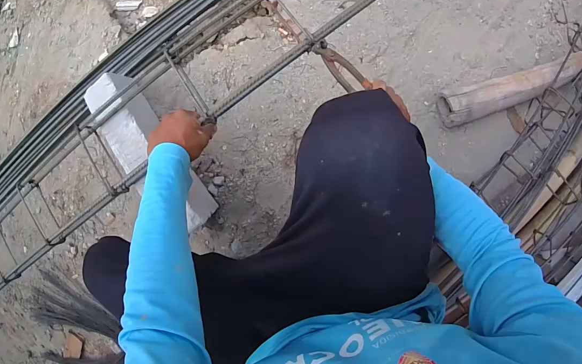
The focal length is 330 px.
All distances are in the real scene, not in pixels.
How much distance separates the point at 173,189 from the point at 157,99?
1.382 feet

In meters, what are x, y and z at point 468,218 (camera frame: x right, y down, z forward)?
(0.244, 0.065, 0.415)

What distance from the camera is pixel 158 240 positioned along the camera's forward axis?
38.0 centimetres

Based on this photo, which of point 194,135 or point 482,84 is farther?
point 482,84

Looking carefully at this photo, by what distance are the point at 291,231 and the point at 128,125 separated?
393mm

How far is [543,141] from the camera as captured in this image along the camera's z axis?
74.1 cm

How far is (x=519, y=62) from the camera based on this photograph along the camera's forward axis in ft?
2.416

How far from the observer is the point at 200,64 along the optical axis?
29.51 inches

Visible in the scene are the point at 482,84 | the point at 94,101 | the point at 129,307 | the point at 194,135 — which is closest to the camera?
the point at 129,307

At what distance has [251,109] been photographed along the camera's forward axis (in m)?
0.757

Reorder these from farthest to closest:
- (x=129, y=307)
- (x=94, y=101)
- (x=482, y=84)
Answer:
(x=482, y=84)
(x=94, y=101)
(x=129, y=307)

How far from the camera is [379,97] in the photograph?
0.290 metres

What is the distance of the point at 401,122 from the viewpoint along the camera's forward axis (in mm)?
302

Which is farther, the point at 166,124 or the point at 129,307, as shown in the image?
the point at 166,124

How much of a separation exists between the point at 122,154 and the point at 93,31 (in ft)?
1.413

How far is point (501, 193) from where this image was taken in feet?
2.449

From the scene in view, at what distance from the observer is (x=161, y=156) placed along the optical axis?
17.47 inches

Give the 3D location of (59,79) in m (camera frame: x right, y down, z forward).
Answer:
(-0.652, -0.242, 0.727)

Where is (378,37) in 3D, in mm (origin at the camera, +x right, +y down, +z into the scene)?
(214, -339, 720)

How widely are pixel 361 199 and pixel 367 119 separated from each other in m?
0.071

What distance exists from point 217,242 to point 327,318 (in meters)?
0.397

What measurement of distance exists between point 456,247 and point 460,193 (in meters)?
0.078
